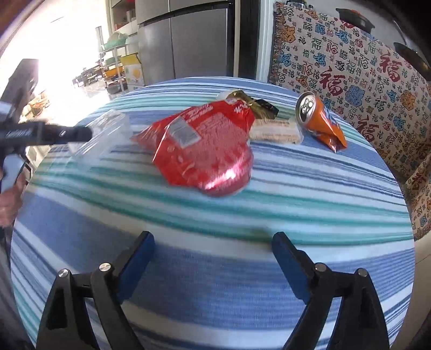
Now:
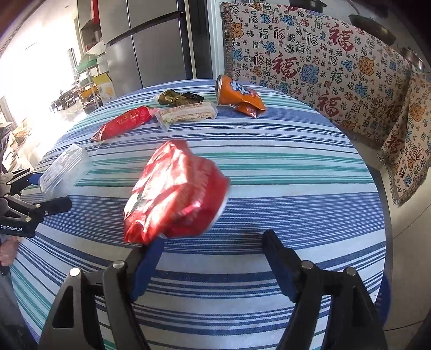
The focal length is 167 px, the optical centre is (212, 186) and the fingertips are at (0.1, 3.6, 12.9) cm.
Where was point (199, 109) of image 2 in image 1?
[287, 130]
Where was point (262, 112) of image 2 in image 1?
[344, 148]
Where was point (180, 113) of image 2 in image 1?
[266, 130]
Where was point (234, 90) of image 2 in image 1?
[326, 118]
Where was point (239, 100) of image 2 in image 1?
[329, 130]
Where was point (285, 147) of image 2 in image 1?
[363, 197]
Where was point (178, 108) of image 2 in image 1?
[263, 122]
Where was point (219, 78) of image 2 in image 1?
[310, 97]
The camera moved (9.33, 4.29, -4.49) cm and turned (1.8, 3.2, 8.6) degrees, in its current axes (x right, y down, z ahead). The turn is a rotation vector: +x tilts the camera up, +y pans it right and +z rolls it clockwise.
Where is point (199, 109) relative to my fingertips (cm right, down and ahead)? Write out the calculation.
Match in image 1: (287, 130)
Lens distortion: too large to triangulate
Depth by eye ≈ 24.0 cm
Right of the camera ≈ -2.0 cm
Down from the camera ≈ -12.0 cm
From the fingertips = (right, down, depth) - fingertips = (-2.0, -12.0, 24.0) - (0.1, 3.6, 12.9) = (-2.1, -15.6, 11.1) cm
If I closed now, would that point be between the fingertips? no
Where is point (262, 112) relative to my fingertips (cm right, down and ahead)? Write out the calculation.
Match in image 1: (344, 148)
Lens distortion: too large to triangulate
Depth by eye ≈ 24.8 cm
Right of the camera ≈ 8.3 cm
Down from the camera ≈ -12.3 cm
From the fingertips = (right, down, depth) - fingertips = (8.3, -12.3, 24.8) - (0.1, 3.6, 12.9) = (8.2, -15.9, 11.9) cm
If I closed now, would that point be between the fingertips? no
